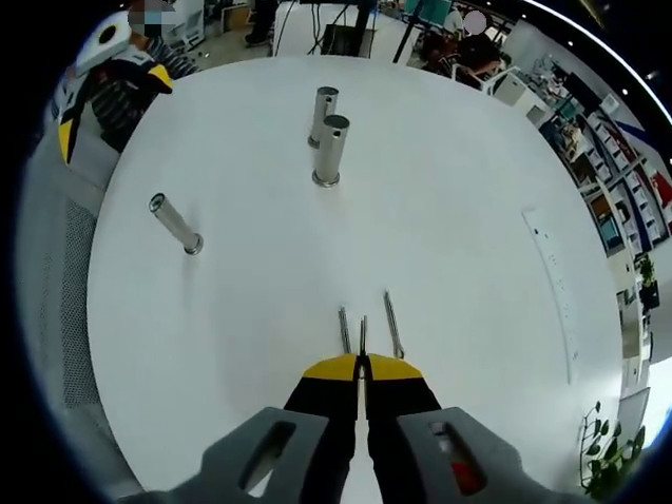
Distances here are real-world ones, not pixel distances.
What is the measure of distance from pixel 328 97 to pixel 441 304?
208 mm

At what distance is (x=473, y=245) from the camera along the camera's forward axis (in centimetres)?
20.2

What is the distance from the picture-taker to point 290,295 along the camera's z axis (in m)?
0.158

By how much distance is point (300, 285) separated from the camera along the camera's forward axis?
162 millimetres

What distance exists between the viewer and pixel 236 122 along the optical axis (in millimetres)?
223

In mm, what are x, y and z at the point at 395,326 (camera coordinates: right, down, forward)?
(44, 56, 159)

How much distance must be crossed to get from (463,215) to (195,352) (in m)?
0.283

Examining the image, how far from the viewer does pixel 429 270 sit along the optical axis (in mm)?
183

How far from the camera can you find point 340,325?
0.155m

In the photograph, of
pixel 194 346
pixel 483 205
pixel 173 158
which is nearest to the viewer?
pixel 194 346

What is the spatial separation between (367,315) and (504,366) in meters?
0.160

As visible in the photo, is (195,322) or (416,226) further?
(416,226)

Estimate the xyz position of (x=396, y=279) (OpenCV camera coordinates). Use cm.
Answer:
(4.8, 2.2, 17.5)

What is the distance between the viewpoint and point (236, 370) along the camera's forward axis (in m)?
0.131

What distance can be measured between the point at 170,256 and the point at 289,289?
11.1 cm

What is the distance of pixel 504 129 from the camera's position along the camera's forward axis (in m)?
0.366

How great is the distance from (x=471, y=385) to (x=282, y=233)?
212 millimetres

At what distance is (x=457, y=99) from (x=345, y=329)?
0.522 metres

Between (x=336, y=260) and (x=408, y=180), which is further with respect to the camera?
(x=408, y=180)

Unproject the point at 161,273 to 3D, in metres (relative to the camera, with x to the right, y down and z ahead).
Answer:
(-0.147, 0.017, 0.146)

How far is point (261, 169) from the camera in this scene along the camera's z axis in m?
0.198

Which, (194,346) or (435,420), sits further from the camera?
(194,346)

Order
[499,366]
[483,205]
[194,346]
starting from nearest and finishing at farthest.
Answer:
[194,346] → [499,366] → [483,205]
